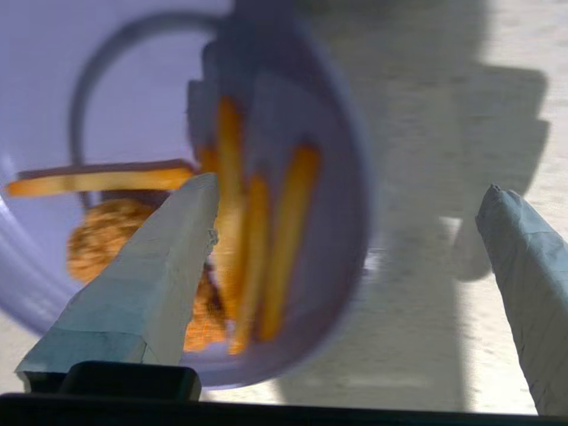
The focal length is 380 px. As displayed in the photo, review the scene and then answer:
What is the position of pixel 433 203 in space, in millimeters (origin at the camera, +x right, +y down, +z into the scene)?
(56, -3, 137)

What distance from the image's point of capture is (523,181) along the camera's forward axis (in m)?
0.126

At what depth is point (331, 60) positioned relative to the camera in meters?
0.123

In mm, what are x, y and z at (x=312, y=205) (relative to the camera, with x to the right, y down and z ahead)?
(12, -3, 149)

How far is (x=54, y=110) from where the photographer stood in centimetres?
15.5

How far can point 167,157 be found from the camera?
15.3 cm

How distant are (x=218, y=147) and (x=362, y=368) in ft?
0.419

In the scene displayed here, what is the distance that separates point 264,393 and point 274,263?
0.307 feet

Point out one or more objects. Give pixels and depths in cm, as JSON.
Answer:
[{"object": "plate", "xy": [22, 89], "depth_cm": 15.3}]

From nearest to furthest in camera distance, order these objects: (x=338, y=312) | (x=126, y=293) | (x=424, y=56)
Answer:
1. (x=126, y=293)
2. (x=424, y=56)
3. (x=338, y=312)

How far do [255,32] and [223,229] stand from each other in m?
0.075

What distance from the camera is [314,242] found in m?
0.157

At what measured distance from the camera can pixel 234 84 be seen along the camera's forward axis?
13.4 cm

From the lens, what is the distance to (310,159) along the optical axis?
139 mm

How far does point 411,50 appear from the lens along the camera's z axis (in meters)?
0.115

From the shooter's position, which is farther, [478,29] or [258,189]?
[258,189]

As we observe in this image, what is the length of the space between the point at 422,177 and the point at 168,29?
10.0 centimetres
